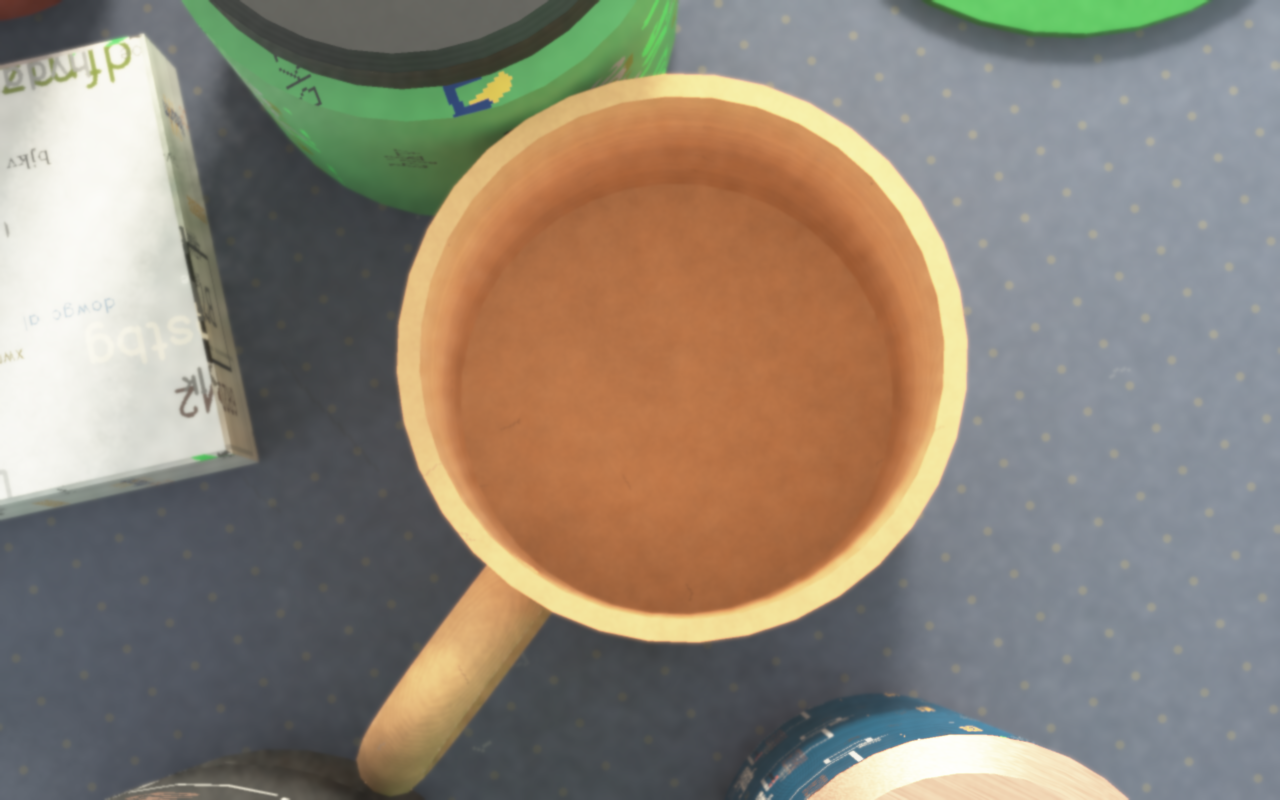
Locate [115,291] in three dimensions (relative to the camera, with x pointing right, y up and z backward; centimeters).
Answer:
(-8.0, 1.7, -41.5)

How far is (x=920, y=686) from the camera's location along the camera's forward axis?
44.0 cm

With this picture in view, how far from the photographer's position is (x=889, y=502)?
38.1cm

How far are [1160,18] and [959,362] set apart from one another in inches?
4.30

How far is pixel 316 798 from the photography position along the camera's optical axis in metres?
0.371

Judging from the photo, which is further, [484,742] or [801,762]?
[484,742]

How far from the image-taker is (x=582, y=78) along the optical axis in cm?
36.1

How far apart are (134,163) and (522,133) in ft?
0.267

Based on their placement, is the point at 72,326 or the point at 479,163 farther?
the point at 72,326

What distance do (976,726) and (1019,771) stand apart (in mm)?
27

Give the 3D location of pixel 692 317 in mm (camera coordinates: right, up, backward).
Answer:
(9, 13, -440)

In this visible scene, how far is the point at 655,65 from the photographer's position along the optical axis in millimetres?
416

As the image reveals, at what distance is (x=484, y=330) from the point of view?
0.440 meters

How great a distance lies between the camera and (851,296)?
17.34 inches

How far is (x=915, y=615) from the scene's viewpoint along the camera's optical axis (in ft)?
1.446

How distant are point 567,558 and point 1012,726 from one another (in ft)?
0.253

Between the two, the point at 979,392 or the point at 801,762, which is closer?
the point at 801,762
